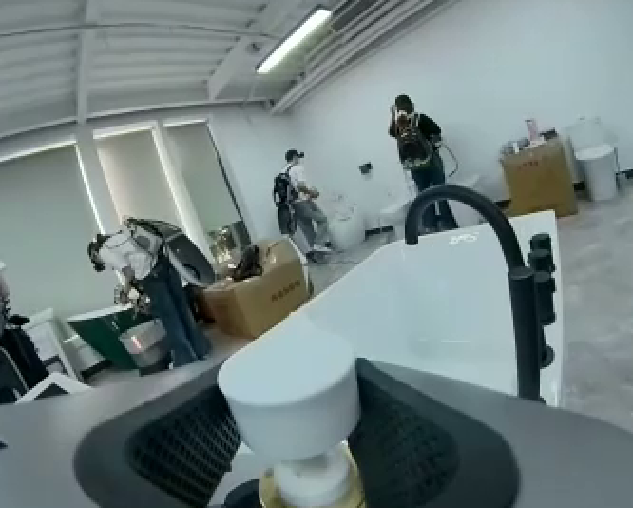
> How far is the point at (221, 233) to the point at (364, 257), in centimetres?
195.0 cm.
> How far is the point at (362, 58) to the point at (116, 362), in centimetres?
448.9 cm.
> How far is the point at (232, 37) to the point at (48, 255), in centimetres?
312.3 cm.
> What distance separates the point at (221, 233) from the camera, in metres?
3.825 m.
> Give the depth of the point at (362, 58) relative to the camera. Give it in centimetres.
326.7 cm.
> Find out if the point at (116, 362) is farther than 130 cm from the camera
Yes.
